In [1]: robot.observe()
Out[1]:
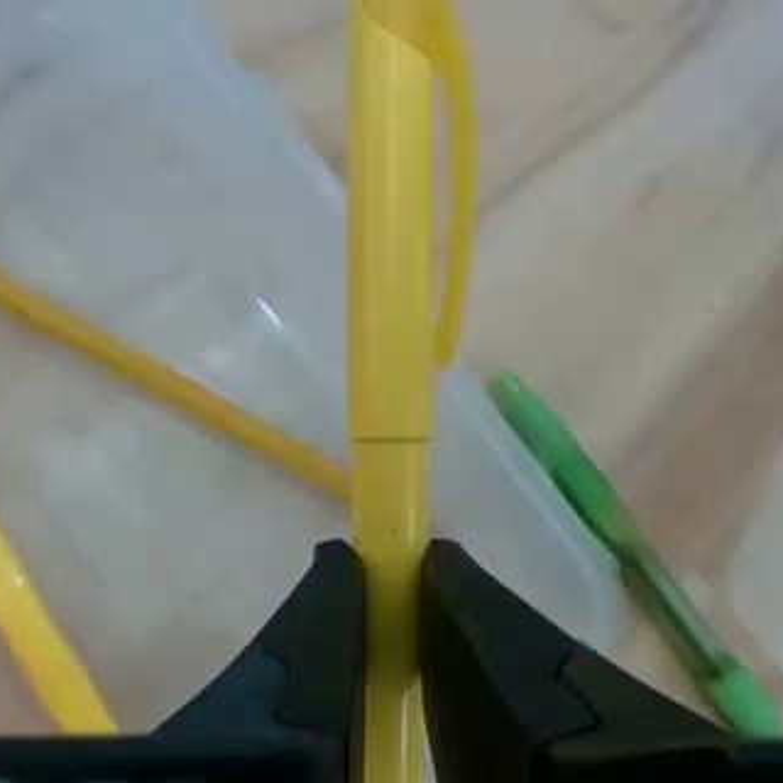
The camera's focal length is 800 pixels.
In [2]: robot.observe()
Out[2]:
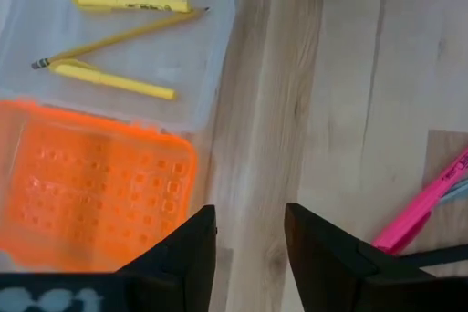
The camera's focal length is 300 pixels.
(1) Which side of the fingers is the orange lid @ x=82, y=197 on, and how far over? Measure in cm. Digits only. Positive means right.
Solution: -14.7
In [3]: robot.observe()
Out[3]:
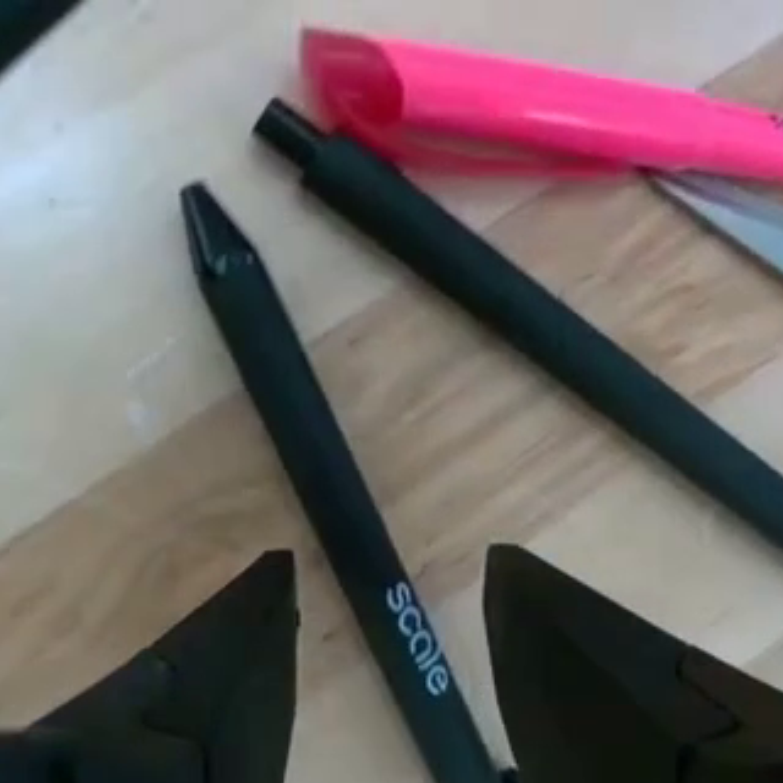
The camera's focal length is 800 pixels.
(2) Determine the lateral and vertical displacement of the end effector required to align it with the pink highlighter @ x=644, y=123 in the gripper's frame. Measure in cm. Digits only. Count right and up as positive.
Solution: [3.8, 6.1]
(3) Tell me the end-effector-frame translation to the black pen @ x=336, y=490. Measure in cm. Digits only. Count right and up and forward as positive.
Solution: [-0.9, 1.0, 1.1]
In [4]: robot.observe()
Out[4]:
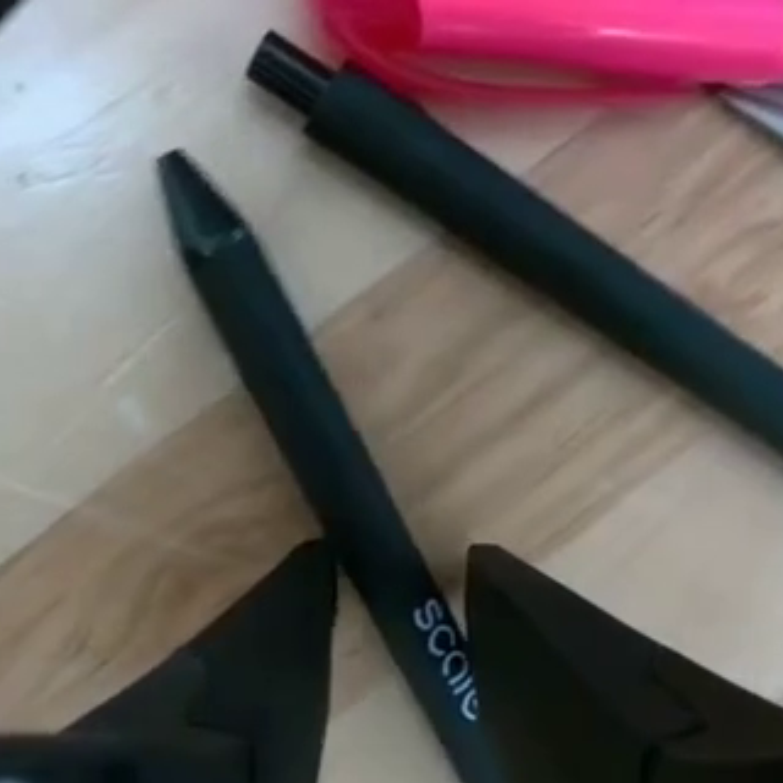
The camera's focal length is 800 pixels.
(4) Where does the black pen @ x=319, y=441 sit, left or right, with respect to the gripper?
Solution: left
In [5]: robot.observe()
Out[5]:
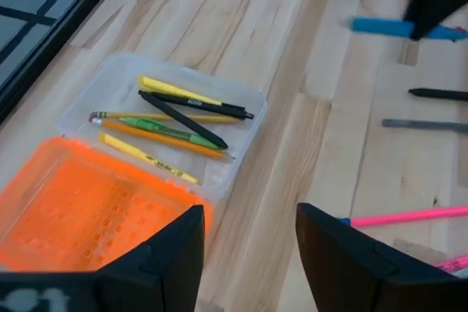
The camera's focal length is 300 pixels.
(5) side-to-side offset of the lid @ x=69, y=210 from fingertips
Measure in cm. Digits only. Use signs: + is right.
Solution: -18.1
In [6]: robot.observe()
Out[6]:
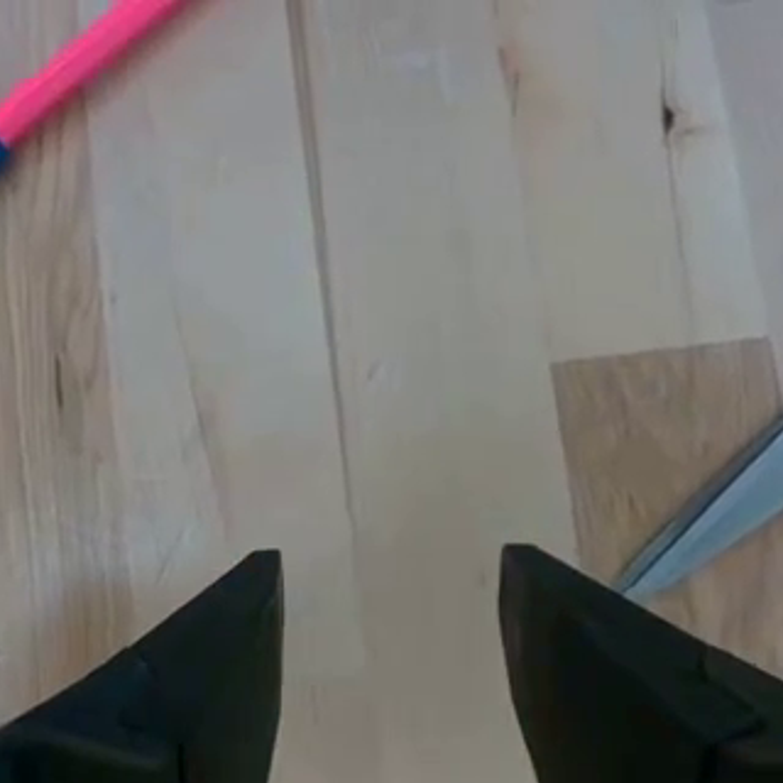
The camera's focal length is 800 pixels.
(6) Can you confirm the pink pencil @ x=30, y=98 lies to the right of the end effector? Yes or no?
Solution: No
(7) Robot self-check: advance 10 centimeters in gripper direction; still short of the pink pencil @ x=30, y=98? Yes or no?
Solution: No
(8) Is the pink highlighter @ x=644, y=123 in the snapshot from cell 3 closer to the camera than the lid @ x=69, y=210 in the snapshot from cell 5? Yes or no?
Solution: Yes
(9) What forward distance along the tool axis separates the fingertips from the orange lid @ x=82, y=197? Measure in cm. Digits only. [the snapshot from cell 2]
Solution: 15.6
